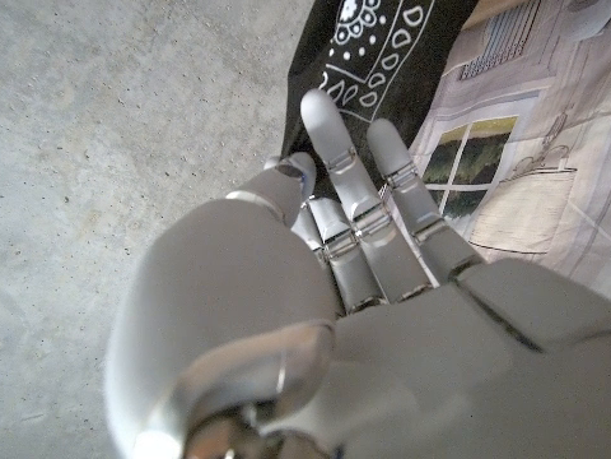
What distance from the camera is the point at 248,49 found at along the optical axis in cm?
70.8

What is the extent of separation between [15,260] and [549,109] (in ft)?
3.31

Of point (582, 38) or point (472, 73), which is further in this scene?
point (472, 73)

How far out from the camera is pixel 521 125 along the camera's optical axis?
1.425 feet

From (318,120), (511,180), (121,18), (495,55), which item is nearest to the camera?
(318,120)

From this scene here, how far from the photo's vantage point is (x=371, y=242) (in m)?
0.11

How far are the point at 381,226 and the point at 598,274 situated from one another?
29.2cm

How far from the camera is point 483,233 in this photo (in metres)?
0.40

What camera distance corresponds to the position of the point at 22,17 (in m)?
0.57

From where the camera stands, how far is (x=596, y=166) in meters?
0.30

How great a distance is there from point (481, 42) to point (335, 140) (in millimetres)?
694

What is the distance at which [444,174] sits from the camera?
21.28 inches

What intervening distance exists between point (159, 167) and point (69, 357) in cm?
44.6

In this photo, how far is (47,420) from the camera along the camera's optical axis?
0.71 metres

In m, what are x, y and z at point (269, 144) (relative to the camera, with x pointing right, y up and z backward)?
(-0.091, 0.204, -0.765)

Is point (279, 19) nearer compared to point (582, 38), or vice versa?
point (582, 38)

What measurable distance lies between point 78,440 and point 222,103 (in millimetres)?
824

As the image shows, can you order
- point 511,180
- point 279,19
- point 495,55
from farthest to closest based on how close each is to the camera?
point 279,19 → point 495,55 → point 511,180

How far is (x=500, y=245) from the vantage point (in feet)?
1.20

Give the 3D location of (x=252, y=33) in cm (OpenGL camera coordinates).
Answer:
(-12.2, 42.9, -70.5)

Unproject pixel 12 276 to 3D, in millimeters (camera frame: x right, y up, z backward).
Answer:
(-586, -87, -634)

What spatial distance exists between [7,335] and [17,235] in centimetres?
19.9

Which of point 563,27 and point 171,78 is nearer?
point 563,27
